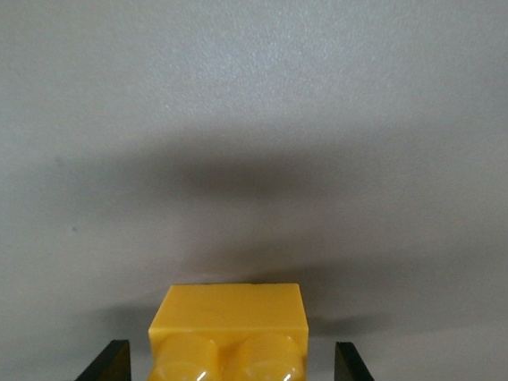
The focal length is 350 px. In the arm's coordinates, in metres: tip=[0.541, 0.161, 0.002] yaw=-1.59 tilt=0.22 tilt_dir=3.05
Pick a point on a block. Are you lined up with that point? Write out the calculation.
Block: at (236, 337)
Spot straight below the gripper: (235, 335)
Error right in the picture ≈ 0.004 m
Error up in the picture ≈ 0.024 m
Picture right, in the arm's axes = (cos(yaw), sin(yaw)) = (cos(-1.59), sin(-1.59)) = (-0.019, -1.000)
Picture up, in the arm's axes = (-sin(yaw), cos(yaw)) = (1.000, -0.019)
Move = error right × picture right + error up × picture up = 0.004 × (-0.019, -1.000) + 0.024 × (1.000, -0.019) = (0.024, -0.004) m
Target = tip + move = (0.541, 0.161) + (0.024, -0.004) = (0.565, 0.157) m
Distance to move = √(0.024² + (-0.004)²) = 0.024 m
Lined up (within 0.02 m)? 0.024 ≥ 0.02, so no
